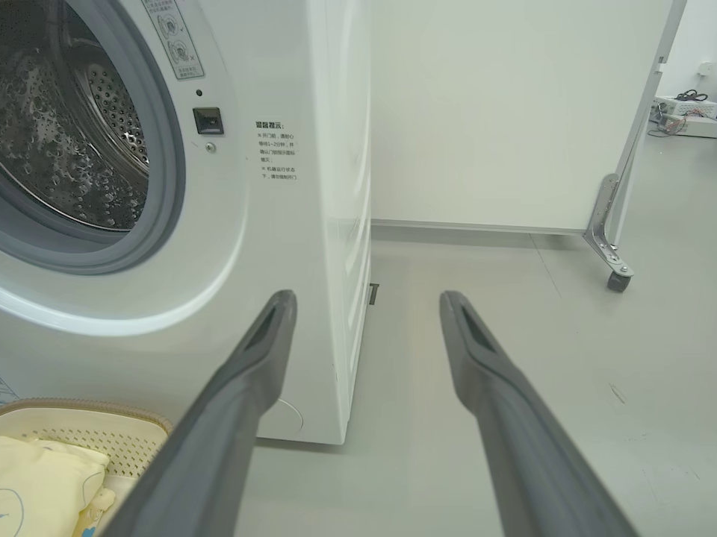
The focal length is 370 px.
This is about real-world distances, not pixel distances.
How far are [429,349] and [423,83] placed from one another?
57.0cm

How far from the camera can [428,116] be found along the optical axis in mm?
854

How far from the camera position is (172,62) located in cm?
28.7

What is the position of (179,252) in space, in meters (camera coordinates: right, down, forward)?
(-0.186, -0.017, 0.377)

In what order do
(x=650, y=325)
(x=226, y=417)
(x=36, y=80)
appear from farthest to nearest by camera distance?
(x=650, y=325) → (x=36, y=80) → (x=226, y=417)

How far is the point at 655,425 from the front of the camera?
0.56 meters

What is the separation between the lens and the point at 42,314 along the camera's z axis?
0.43 m

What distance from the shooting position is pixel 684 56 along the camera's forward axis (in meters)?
2.37

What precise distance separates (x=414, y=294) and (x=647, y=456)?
0.51 meters

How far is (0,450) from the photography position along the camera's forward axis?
400mm

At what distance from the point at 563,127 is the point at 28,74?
1016mm

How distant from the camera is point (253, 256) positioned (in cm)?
34.9

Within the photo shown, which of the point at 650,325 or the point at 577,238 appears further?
the point at 577,238

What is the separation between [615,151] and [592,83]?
16.9cm

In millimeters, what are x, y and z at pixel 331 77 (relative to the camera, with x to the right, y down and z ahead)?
(-22, -153, 304)

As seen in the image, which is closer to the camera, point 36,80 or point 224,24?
point 224,24

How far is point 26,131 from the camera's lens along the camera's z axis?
543 mm

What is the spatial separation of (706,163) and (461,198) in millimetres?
1617

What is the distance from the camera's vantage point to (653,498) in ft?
1.52

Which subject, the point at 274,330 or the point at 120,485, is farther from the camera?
the point at 120,485

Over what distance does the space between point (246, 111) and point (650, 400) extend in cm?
74.8

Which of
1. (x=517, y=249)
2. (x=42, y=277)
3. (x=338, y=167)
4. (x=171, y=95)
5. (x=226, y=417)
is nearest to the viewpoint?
(x=226, y=417)

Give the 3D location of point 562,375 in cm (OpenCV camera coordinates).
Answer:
(37.1, 19.5, 65.5)
